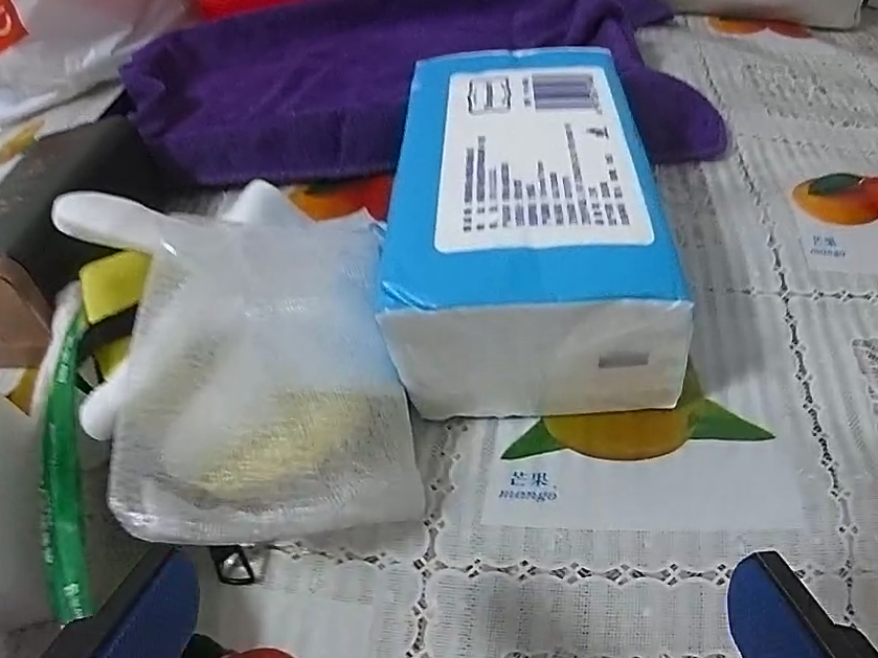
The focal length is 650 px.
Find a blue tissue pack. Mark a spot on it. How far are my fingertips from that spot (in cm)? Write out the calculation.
Where the fingertips would meet: pixel (469, 548), depth ≈ 12.9 cm
Blue tissue pack: pixel (534, 289), depth ≈ 17.3 cm
Ahead = object depth - fingertip depth = 17.3 - 12.9 = 4.4 cm
Right of the fingertips ≈ 1.8 cm
Down from the fingertips ≈ -5.9 cm
Total distance = √(ahead² + right² + down²) = √(4.4² + 1.8² + (-5.9)²) = 7.6 cm
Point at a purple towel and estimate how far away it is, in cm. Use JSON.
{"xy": [290, 91], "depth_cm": 38.6}
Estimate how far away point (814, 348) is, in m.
0.215
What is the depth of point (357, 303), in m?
0.201
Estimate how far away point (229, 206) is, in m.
0.317
